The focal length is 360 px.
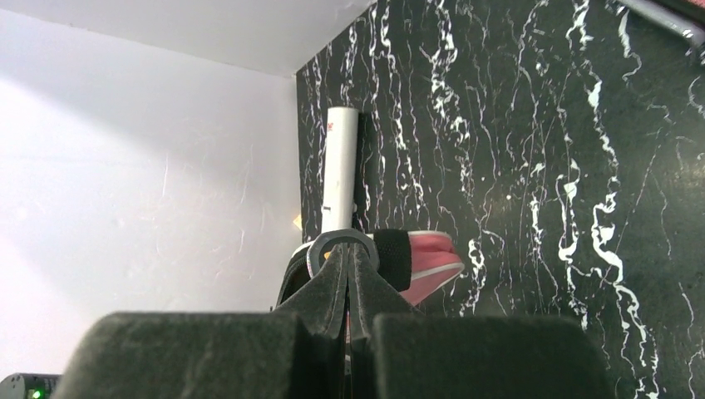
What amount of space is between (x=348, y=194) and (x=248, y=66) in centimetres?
50.3

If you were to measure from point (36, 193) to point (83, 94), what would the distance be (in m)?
0.226

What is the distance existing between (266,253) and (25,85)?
0.613m

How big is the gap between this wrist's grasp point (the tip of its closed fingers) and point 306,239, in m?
0.810

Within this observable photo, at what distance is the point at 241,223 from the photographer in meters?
0.933

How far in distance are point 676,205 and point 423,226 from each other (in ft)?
1.091

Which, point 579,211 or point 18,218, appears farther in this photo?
point 18,218

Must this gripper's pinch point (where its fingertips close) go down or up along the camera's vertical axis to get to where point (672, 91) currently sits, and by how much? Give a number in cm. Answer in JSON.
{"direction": "up", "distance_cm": 13.1}

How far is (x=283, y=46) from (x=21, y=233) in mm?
679

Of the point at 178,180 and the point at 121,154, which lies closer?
the point at 121,154

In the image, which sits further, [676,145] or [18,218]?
[18,218]

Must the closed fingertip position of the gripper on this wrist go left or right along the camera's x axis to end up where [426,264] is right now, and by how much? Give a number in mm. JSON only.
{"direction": "right", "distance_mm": 42}

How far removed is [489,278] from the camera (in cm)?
50.9

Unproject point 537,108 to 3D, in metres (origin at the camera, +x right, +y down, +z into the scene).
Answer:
(0.238, -0.122, 0.460)

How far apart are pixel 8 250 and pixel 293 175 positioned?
62.8 cm

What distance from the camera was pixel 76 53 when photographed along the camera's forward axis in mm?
758

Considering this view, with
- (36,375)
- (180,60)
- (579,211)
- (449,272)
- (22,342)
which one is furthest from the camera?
(180,60)

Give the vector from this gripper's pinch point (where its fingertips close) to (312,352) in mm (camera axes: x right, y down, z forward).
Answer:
(-4, -1, -104)

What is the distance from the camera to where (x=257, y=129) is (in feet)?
3.250

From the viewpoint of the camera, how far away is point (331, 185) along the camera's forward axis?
750 mm

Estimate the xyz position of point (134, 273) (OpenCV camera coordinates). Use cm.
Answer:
(-47.5, 15.2, 77.4)

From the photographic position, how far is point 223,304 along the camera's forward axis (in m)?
0.879

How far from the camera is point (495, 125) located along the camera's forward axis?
0.509m

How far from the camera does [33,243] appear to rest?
68.1cm

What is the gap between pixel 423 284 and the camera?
19.8 centimetres

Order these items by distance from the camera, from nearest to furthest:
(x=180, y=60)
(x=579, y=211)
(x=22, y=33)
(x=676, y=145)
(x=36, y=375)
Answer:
(x=36, y=375), (x=676, y=145), (x=579, y=211), (x=22, y=33), (x=180, y=60)

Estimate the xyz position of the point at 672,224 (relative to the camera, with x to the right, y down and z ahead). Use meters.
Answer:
(0.313, 0.020, 0.348)
